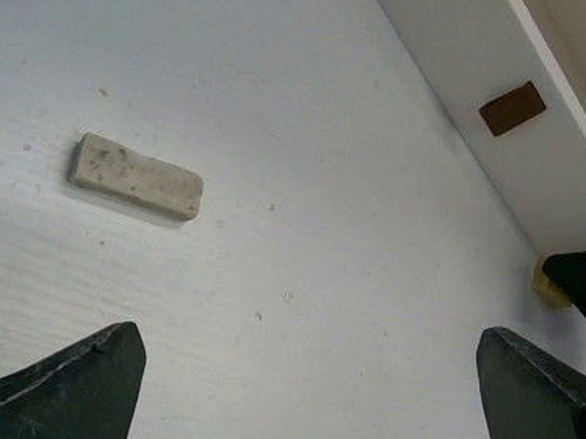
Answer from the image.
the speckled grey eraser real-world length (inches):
2
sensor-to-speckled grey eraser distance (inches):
10
